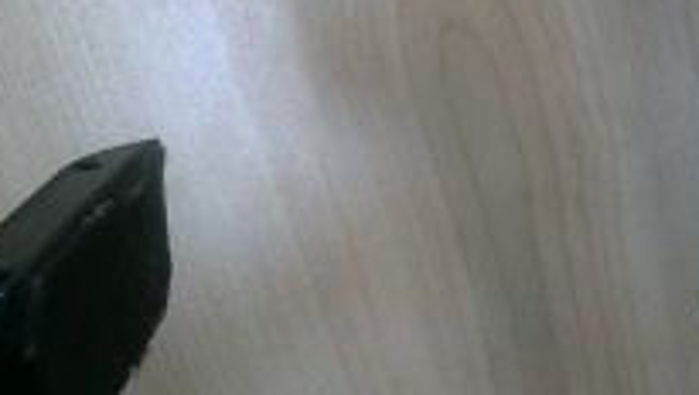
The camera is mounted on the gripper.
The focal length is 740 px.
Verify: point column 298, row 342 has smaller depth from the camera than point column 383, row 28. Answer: Nope.
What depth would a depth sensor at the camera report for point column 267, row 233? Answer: 16.9 cm.
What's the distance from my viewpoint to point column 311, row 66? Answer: 15.7 cm.
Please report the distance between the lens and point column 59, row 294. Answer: 7.1 cm.
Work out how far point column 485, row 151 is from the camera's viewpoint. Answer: 16.0 cm.
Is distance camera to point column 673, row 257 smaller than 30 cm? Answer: Yep.
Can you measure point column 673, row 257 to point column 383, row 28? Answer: 8.2 cm.
